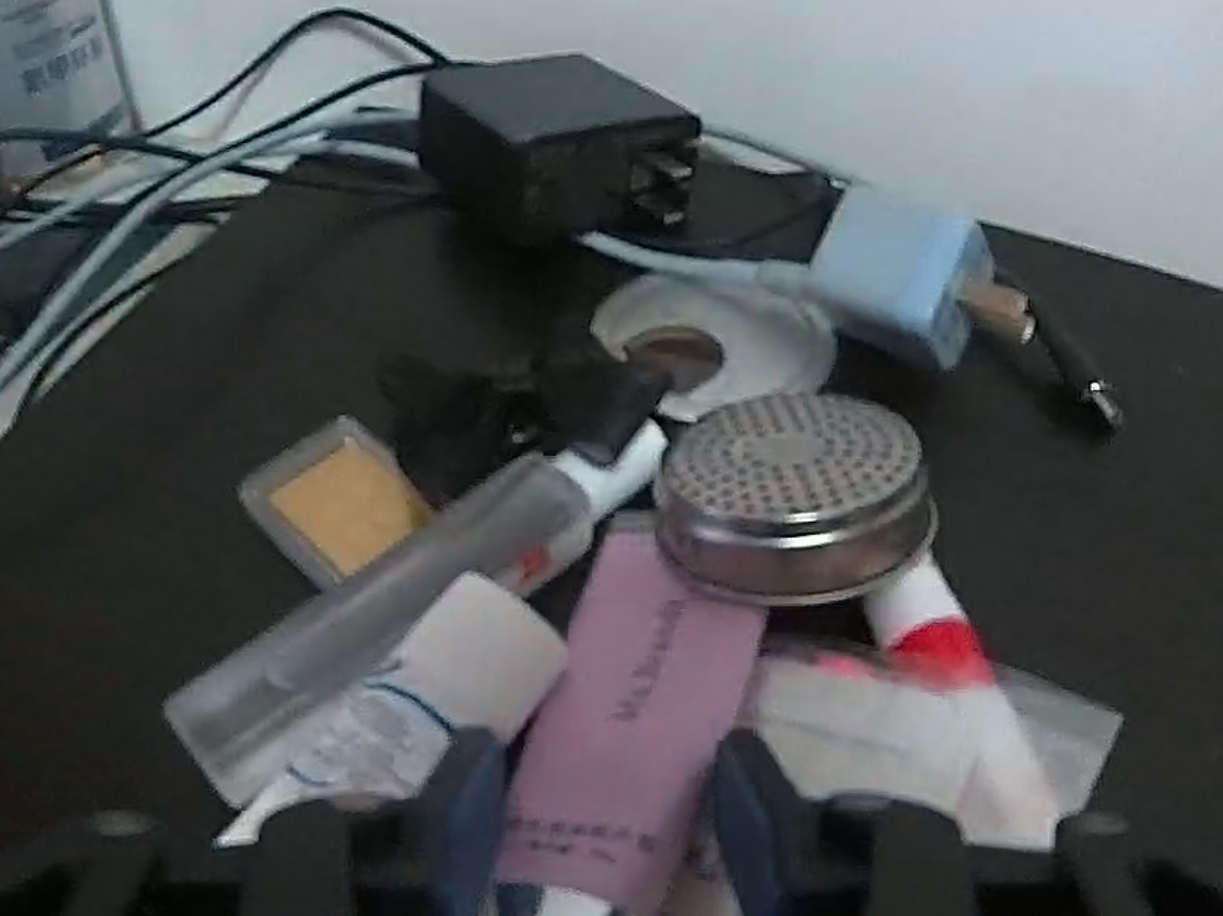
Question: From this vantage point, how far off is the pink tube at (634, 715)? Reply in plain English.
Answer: The camera is separated from the pink tube at (634, 715) by 15.9 centimetres.

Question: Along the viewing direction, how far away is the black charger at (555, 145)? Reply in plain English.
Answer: Measured from the camera, the black charger at (555, 145) is 25.9 centimetres away.

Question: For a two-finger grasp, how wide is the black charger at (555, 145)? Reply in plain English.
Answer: For the black charger at (555, 145), the width is 7.7 centimetres.

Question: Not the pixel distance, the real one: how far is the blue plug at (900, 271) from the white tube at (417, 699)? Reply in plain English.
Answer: Measured in 3D, the distance from the blue plug at (900, 271) to the white tube at (417, 699) is 14.2 centimetres.

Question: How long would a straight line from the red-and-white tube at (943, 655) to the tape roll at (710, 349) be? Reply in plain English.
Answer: Measured point to point, the red-and-white tube at (943, 655) and the tape roll at (710, 349) are 10.5 centimetres apart.

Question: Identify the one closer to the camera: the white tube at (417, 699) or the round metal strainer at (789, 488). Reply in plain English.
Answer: For the white tube at (417, 699) versus the round metal strainer at (789, 488), closer to the camera is the white tube.

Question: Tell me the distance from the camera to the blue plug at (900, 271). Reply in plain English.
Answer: The blue plug at (900, 271) appears at a camera distance of 22.6 centimetres.

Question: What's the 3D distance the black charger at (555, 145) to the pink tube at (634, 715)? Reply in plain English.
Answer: distance from the black charger at (555, 145) to the pink tube at (634, 715) is roughly 15.7 centimetres

